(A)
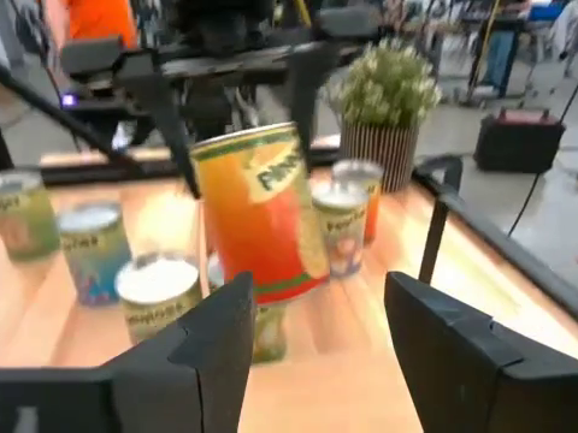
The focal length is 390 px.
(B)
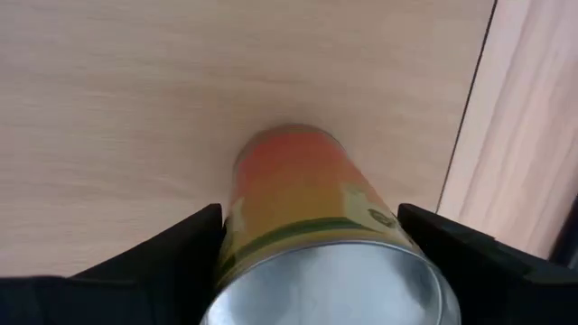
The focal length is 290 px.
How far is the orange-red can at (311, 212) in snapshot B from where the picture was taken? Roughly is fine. roughly 8 cm
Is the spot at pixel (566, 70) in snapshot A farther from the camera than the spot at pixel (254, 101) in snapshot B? yes
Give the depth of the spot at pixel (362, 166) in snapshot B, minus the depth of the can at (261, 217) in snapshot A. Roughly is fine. -3 cm
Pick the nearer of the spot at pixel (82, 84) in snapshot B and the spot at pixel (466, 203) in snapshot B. the spot at pixel (82, 84) in snapshot B
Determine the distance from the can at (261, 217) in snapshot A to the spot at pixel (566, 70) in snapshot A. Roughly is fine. roughly 542 cm
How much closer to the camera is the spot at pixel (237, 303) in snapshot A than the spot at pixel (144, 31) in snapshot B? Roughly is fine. 5 cm
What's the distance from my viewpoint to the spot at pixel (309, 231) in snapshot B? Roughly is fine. roughly 7 cm
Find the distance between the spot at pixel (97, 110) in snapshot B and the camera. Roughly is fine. roughly 14 cm
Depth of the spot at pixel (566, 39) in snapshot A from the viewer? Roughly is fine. roughly 416 cm
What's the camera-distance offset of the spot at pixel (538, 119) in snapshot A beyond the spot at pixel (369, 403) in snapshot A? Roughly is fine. roughly 235 cm
